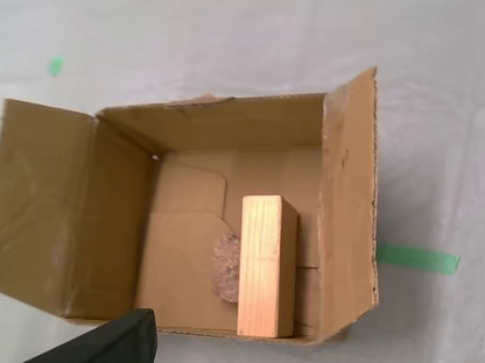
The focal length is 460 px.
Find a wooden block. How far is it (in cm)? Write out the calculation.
Location: (268, 216)
Edges: (265, 336), (270, 196)
Size in the image = √((270 − 265)² + (336 − 196)²) = 140 px
Real size ≈ 11.7 cm
Distance from the camera = focal length × real size ÷ size in the image = 460 × 11.7 ÷ 140 = 38.4 cm
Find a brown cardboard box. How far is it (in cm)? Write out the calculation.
Location: (107, 207)
Edges: (171, 103), (172, 332)
Size in the image = √((172 − 171)² + (332 − 103)²) = 229 px
Real size ≈ 21.8 cm
Distance from the camera = focal length × real size ÷ size in the image = 460 × 21.8 ÷ 229 = 43.8 cm
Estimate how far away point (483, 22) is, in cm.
43.6
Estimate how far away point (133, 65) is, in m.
0.549
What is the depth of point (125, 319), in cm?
9.8
